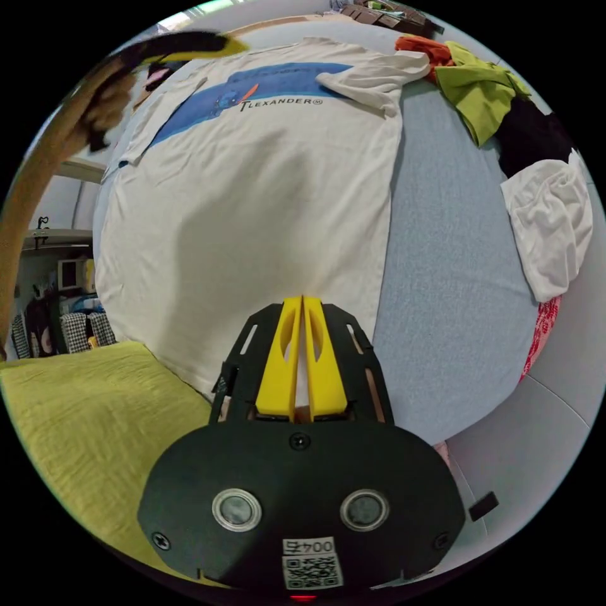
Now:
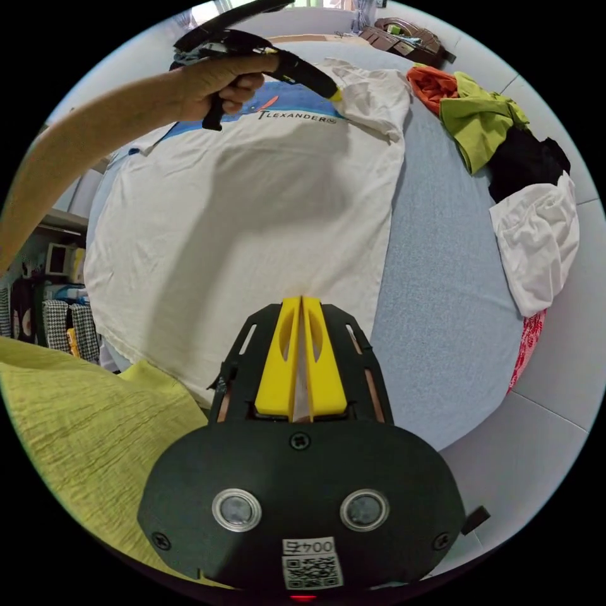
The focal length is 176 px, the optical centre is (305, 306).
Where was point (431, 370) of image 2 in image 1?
[438, 361]
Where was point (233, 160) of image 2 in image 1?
[219, 159]
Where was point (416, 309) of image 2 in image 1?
[422, 300]
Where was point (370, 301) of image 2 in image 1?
[371, 295]
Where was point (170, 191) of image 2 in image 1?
[163, 200]
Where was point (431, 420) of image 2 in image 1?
[439, 409]
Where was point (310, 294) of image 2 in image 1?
[310, 293]
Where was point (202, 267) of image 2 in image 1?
[203, 274]
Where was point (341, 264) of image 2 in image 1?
[340, 258]
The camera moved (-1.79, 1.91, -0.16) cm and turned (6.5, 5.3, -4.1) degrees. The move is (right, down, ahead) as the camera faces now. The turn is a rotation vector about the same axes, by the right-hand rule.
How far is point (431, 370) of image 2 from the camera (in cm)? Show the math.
Same point in image 1: (438, 361)
Lens distortion: too large to triangulate
Depth ≈ 18.8 cm
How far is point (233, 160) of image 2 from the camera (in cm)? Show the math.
Same point in image 1: (219, 159)
Lens distortion: too large to triangulate
Depth ≈ 18.8 cm
